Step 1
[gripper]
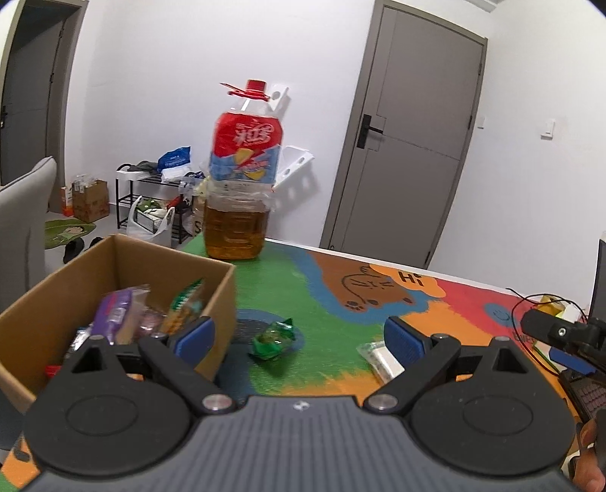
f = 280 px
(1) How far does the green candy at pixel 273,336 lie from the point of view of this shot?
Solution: I'd estimate 28 cm.
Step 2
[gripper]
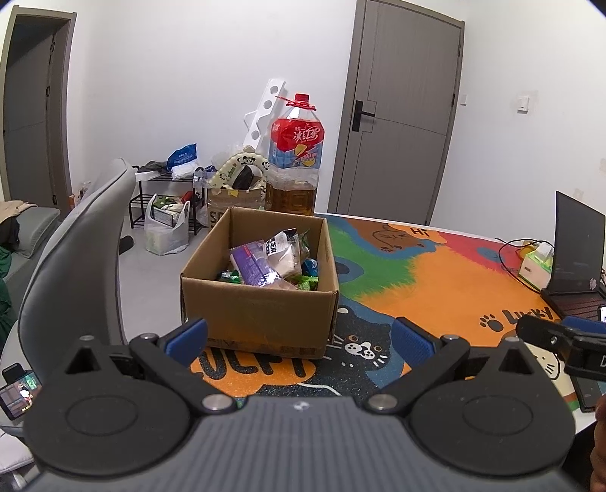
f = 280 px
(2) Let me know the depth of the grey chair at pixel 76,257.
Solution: About 27 cm from the camera.
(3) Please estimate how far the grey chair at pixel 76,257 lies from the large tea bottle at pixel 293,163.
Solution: 43 cm
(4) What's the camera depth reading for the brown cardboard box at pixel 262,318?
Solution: 26 cm from the camera.
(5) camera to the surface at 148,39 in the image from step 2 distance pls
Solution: 151 cm.
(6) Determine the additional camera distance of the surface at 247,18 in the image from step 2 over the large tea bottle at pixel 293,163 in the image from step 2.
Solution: Around 94 cm deeper.
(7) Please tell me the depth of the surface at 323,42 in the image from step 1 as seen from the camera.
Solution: 149 cm.
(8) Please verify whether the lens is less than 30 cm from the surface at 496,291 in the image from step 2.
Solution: No
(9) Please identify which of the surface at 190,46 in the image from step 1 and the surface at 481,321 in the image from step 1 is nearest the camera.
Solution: It looks like the surface at 481,321 in the image from step 1 is nearer.
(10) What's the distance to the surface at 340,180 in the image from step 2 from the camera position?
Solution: It's about 207 cm away.
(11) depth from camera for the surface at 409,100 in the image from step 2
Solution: Approximately 177 cm.
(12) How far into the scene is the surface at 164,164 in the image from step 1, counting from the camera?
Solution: 174 cm, roughly.
